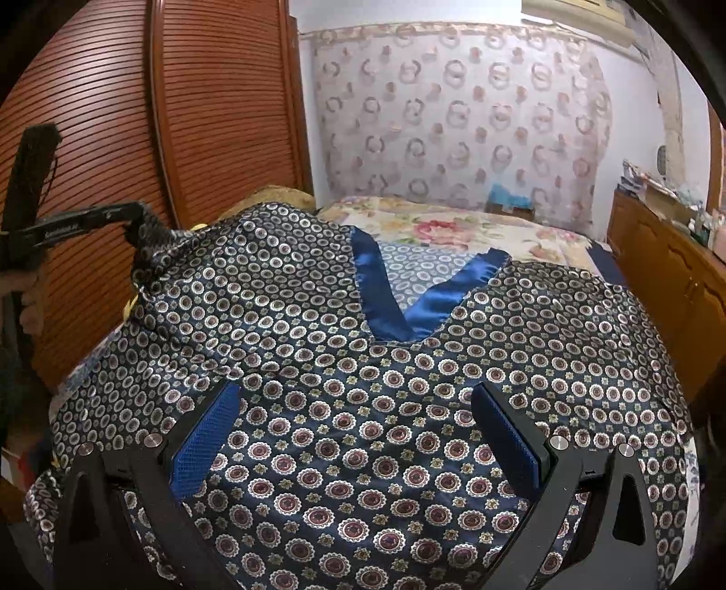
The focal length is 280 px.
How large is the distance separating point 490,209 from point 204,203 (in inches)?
67.83

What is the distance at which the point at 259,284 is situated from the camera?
1.016 ft

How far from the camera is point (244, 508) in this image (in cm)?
11.8

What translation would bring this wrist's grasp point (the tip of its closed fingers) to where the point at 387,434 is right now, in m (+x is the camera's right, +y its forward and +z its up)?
(0.019, 0.037, -0.050)

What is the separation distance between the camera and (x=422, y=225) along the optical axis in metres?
1.20

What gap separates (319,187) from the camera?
7.393 ft

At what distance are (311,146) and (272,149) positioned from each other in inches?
45.26

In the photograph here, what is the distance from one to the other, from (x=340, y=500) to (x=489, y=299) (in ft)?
0.78

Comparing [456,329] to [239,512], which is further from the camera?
[456,329]

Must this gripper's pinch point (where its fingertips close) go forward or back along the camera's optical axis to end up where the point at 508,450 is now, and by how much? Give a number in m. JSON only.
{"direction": "back", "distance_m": 0.057}

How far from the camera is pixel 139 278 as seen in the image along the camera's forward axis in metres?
0.25

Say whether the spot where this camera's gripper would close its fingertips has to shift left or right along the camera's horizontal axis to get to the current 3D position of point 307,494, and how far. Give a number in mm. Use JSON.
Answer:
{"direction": "left", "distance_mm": 29}

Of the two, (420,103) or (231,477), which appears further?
(420,103)

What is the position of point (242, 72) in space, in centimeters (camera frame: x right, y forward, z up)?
(-45.0, 75.6, 89.9)

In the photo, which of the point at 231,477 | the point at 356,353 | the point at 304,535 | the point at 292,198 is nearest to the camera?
the point at 304,535

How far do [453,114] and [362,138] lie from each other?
0.72 meters

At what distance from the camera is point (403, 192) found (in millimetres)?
2046

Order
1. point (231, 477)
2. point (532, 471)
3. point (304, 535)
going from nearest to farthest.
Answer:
point (532, 471) < point (304, 535) < point (231, 477)

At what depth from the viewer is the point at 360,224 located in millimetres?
1231

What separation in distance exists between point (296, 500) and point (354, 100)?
7.549ft

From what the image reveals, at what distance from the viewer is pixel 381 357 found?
22.3 cm

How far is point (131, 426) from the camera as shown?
170 millimetres

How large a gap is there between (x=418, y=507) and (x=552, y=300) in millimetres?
263

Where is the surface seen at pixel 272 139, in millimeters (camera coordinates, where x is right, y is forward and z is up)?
(-371, 1041, 708)

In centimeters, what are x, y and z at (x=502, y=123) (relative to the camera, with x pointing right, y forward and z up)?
(100.2, 145.1, 122.0)

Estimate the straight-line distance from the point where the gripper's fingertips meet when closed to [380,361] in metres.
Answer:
0.09

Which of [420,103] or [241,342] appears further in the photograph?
[420,103]
